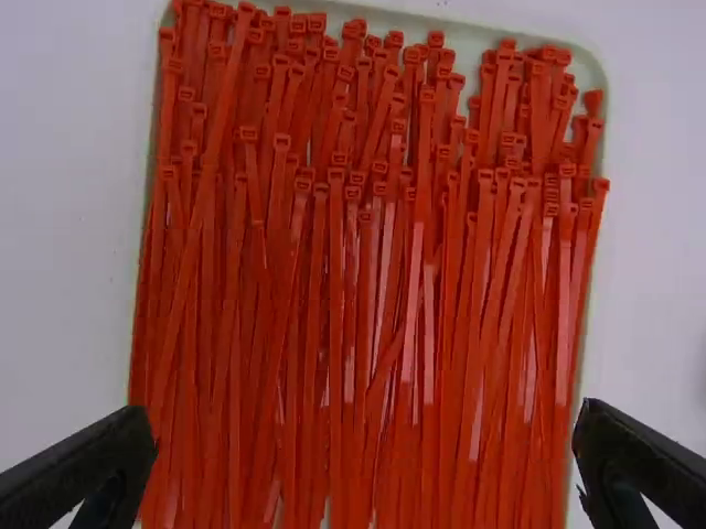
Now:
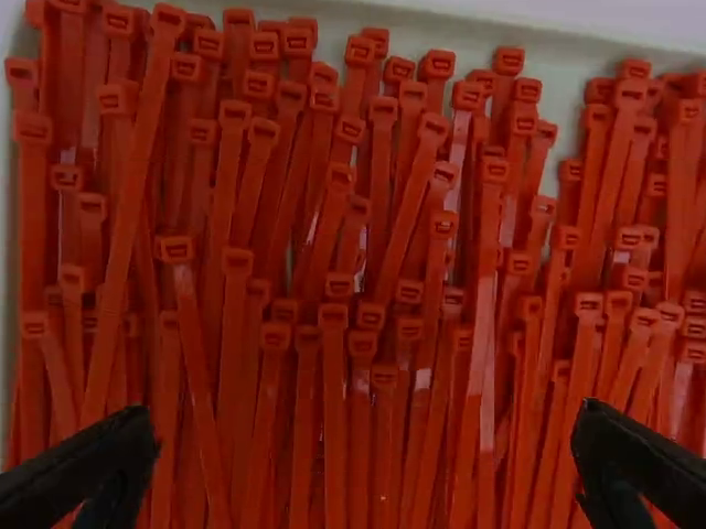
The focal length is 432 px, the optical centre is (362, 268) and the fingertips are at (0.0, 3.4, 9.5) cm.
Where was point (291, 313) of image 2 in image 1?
[311, 174]
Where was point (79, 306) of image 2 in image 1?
[191, 164]
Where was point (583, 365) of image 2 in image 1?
[484, 214]
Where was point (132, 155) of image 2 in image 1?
[224, 82]
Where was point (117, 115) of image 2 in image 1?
[218, 58]
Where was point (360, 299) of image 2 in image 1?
[351, 169]
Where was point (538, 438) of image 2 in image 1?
[460, 261]
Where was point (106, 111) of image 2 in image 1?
[213, 56]
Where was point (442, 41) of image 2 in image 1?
[398, 28]
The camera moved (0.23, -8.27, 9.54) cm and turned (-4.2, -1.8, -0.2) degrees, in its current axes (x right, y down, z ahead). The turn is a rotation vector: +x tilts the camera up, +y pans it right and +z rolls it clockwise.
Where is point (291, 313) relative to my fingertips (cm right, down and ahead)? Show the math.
Match in image 1: (311, 174)
Lens distortion: small
Without the rotation = (311, 174) rotated by (4.2, 1.8, 0.2) degrees = (324, 140)
Shift in y = 140 - 313 = -173 px
Pixels from centre = 140 - 268 = -128 px
Depth = (focal length × move down - pixels from centre × move ahead) / shift = (432 × (-8.27) - (-128) × 9.54) / (-173) = (-3572.64 - (-1221.12)) / (-173) = -2351.52 / (-173) = 13.6 cm
Right of the camera = (x - centre x) × depth / focal length = (291 - 362) × 13.6 / 432 = -2.2 cm
Down from the camera = (y - centre y) × depth / focal length = (313 - 268) × 13.6 / 432 = 1.4 cm
From the fingertips = (right, down, depth) - fingertips = (-2.2, 1.4, 13.6) - (0.0, 3.4, 9.5) = (-2.2, -2.0, 4.1) cm
Between the fingers? no
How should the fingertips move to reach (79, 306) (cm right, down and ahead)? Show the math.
Match in image 1: (191, 164)
Lens distortion: small
Without the rotation = (191, 164) rotated by (4.2, 1.8, 0.2) degrees = (204, 131)
Shift in y = 131 - 306 = -175 px
Pixels from centre = 131 - 268 = -137 px
Depth = (focal length × move down - pixels from centre × move ahead) / shift = (432 × (-8.27) - (-137) × 9.54) / (-175) = (-3572.64 - (-1306.98)) / (-175) = -2265.66 / (-175) = 12.9 cm
Right of the camera = (x - centre x) × depth / focal length = (79 - 362) × 12.9 / 432 = -8.5 cm
Down from the camera = (y - centre y) × depth / focal length = (306 - 268) × 12.9 / 432 = 1.1 cm
From the fingertips = (right, down, depth) - fingertips = (-8.5, 1.1, 12.9) - (0.0, 3.4, 9.5) = (-8.5, -2.3, 3.4) cm
Between the fingers? no
